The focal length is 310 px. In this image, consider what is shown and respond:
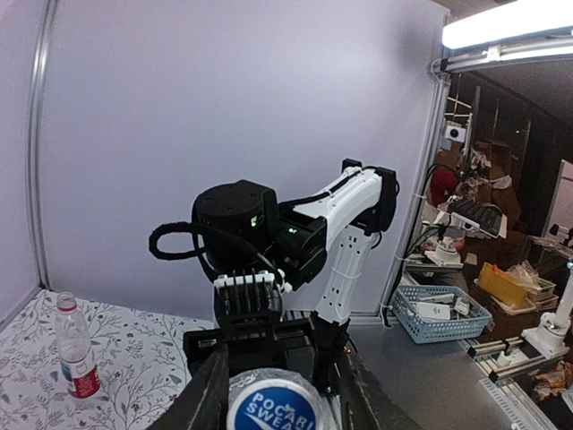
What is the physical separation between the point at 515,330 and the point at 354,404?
5.107 ft

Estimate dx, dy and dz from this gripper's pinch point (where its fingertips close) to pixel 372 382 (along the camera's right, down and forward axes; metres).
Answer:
(0.024, -0.005, -0.021)

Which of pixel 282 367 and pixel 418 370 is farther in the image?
pixel 418 370

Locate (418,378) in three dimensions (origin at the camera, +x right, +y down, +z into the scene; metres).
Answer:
(0.323, 0.400, 0.607)

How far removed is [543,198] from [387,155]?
4115 mm

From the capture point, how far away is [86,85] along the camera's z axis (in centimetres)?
59.2

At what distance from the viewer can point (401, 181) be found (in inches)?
29.85

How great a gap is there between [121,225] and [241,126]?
1.274ft

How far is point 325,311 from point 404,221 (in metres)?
0.374

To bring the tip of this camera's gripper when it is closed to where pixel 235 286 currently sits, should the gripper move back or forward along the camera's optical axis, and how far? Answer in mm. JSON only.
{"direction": "forward", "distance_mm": 64}

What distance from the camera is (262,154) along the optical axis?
2.288ft

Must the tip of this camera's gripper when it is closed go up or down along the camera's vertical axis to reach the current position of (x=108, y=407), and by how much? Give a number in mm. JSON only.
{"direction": "down", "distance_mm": 296}

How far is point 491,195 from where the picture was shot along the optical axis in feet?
12.148

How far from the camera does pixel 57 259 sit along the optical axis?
69.9 cm

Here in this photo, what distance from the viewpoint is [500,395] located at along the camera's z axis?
1.738 feet

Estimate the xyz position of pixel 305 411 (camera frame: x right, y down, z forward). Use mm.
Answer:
(7, 61, 80)

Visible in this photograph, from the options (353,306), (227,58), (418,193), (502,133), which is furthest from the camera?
(502,133)

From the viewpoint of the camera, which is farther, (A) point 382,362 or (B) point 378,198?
(A) point 382,362

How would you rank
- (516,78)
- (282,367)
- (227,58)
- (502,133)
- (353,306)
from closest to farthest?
(282,367), (227,58), (353,306), (516,78), (502,133)

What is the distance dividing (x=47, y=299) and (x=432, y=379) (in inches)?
39.45

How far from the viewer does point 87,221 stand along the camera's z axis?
0.683 m

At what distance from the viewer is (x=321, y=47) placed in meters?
0.642

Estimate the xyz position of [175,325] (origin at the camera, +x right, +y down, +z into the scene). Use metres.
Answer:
(-0.265, 0.280, 0.680)

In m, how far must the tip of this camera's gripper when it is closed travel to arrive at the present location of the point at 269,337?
0.115

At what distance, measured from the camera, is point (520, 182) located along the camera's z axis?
11.795ft

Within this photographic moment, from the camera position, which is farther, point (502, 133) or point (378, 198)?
point (502, 133)

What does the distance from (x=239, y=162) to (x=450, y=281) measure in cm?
114.1
